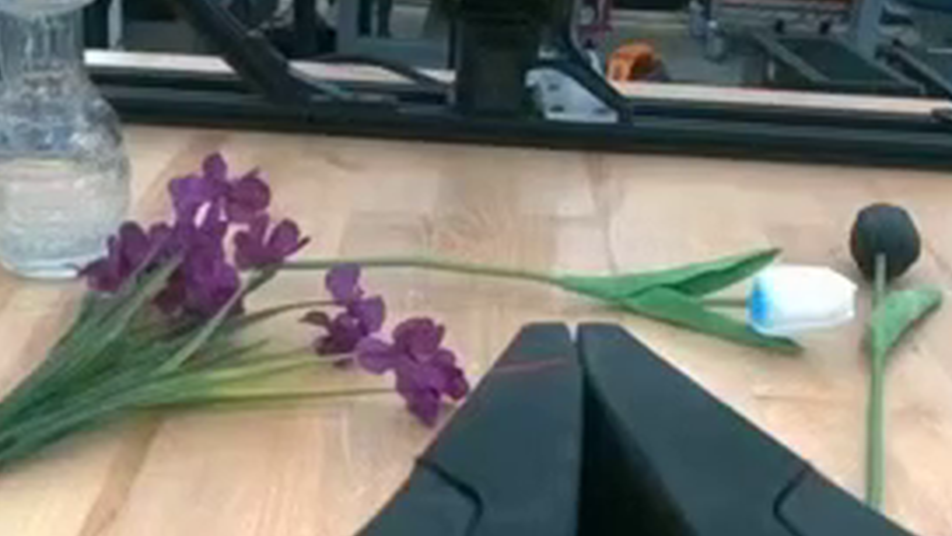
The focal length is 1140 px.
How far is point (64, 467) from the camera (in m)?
0.397
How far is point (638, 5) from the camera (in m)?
4.817
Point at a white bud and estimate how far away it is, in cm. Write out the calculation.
Location: (803, 292)
Endpoints: (750, 301), (852, 301)
Apparent span = 852 - 750 = 102 px
Physical span ~ 4.3 cm
Depth = focal length * physical span / apparent span = 1140 * 4.3 / 102 = 48.1 cm
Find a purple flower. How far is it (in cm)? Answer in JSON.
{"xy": [362, 320], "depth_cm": 48.3}
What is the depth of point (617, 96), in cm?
77.0
